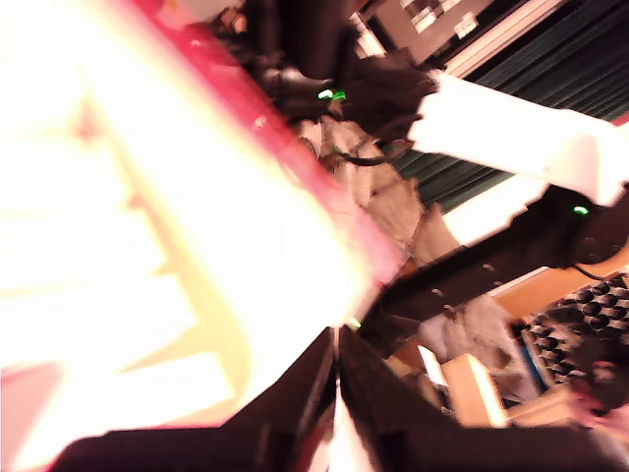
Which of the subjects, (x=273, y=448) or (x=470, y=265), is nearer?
(x=273, y=448)

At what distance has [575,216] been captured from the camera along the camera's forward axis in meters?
0.442

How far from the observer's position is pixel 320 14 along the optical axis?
333 millimetres

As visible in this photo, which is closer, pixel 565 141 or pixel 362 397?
pixel 362 397

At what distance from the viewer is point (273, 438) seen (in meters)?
0.061

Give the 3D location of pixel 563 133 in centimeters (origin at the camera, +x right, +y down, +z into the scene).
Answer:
(20.8, -9.8, 39.1)

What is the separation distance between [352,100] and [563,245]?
265 mm

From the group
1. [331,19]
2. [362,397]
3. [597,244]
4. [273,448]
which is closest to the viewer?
[273,448]

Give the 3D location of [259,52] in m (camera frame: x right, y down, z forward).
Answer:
(-0.052, -0.152, 0.351)

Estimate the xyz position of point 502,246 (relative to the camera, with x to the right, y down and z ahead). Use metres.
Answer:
(0.189, 0.001, 0.478)

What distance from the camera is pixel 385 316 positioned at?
1.746 ft

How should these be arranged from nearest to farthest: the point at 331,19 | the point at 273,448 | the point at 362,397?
the point at 273,448 → the point at 362,397 → the point at 331,19

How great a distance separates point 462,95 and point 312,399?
1.121ft

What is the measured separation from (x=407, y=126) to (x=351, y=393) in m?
0.314

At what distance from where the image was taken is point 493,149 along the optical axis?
0.395 m

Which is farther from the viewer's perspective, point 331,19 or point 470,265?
point 470,265

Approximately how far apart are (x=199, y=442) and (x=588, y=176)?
439mm

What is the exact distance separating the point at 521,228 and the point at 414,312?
149mm

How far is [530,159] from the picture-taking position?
15.71 inches

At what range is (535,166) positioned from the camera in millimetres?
403

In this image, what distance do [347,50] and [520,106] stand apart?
0.158m

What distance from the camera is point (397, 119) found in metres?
0.374

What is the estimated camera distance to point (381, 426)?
0.256 feet
